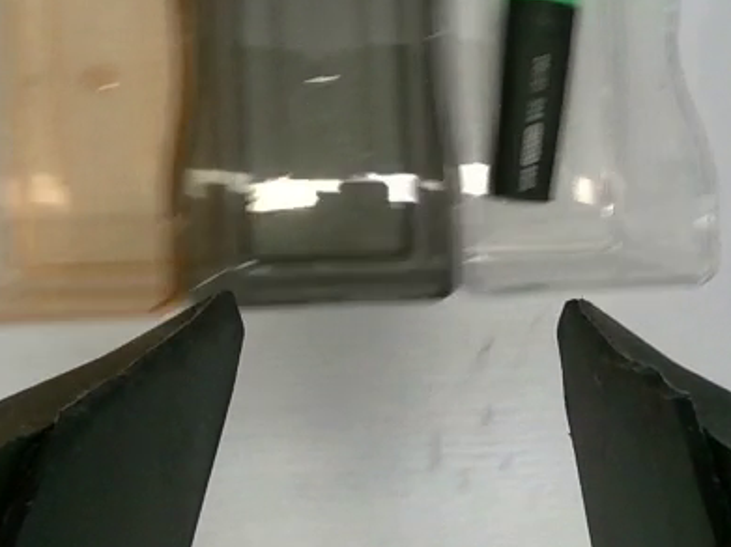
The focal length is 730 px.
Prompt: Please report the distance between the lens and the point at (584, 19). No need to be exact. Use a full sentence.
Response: The range from the camera to the point at (584, 19) is 272 millimetres.

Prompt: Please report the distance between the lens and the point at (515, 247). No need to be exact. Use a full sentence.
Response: Along the camera's viewing axis, the point at (515, 247) is 280 millimetres out.

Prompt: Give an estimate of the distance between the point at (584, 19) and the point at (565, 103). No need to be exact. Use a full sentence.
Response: The estimated distance from the point at (565, 103) to the point at (584, 19) is 38 millimetres.

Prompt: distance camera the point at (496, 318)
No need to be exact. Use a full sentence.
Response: The depth of the point at (496, 318) is 284 millimetres.

